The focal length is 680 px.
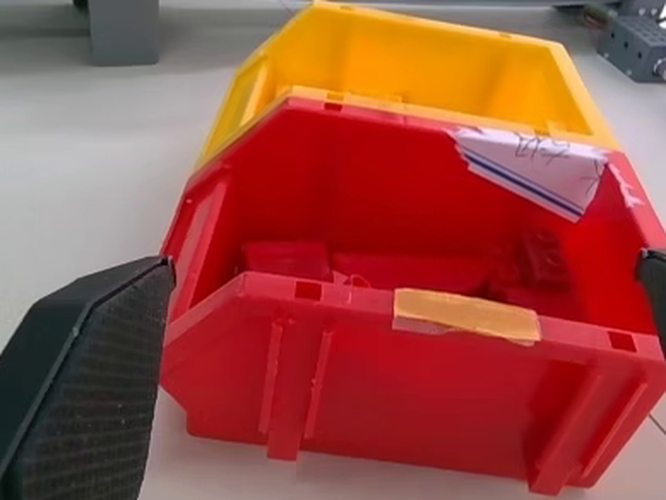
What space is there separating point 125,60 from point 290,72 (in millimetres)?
133

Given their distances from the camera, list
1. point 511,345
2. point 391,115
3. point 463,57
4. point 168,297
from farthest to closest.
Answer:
point 463,57, point 391,115, point 511,345, point 168,297

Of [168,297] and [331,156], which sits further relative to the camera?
[331,156]

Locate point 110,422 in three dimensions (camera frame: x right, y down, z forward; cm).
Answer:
(-2.5, 1.9, 7.5)

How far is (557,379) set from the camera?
7.64 inches

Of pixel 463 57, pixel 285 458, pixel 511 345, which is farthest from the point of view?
pixel 463 57

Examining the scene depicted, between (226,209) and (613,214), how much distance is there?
5.74 inches

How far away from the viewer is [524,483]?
23.4 centimetres

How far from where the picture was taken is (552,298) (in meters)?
0.26

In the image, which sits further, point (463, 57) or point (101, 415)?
point (463, 57)

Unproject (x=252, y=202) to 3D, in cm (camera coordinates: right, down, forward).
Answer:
(-3.3, -2.0, 27.8)

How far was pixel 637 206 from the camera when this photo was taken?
0.790 ft

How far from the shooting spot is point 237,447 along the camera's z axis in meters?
0.23

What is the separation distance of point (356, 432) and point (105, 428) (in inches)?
6.11

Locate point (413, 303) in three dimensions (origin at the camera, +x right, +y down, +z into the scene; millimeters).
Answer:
(22, 14, 180)

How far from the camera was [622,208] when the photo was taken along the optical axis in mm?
244

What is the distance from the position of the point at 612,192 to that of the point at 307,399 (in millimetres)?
142

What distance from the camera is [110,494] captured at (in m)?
0.07

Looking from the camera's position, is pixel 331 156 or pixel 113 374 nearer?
pixel 113 374

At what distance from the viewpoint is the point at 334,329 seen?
0.590 ft

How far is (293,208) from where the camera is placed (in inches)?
11.05

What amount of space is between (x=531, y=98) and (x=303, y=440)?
236mm

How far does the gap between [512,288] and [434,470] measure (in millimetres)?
76
